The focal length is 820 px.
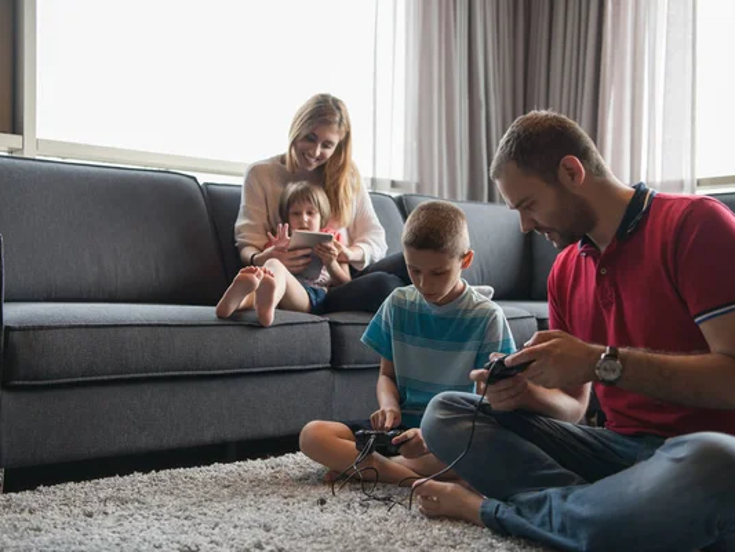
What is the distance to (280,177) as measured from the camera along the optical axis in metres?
2.86

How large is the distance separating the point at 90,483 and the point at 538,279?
2360mm

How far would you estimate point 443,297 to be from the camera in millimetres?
1820

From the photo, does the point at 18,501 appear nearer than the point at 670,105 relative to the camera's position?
Yes

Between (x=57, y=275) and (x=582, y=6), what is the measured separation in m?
3.17

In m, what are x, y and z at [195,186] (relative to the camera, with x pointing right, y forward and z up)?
(-0.61, 2.89, 0.31)

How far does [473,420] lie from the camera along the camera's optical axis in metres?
1.49

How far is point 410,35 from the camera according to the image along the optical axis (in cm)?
420

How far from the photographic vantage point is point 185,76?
3.62 metres

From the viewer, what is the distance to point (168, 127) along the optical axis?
3575 mm

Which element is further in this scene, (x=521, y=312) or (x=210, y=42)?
(x=210, y=42)

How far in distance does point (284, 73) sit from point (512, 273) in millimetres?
1441

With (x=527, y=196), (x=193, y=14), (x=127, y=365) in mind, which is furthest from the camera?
(x=193, y=14)

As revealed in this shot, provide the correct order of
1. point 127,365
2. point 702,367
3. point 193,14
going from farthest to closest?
point 193,14 > point 127,365 > point 702,367

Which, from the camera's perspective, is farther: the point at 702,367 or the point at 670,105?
the point at 670,105

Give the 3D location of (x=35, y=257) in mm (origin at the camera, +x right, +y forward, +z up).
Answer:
(-977, 2410, 55)

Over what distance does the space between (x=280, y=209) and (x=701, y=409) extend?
1.74 metres

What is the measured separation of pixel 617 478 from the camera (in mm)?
1226

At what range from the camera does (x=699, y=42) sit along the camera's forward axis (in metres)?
4.01

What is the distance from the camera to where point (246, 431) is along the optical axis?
7.06ft

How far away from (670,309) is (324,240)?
4.54 feet

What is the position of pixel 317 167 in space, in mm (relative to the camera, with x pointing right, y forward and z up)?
(-178, 2959, 389)

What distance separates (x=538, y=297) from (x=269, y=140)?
4.75ft
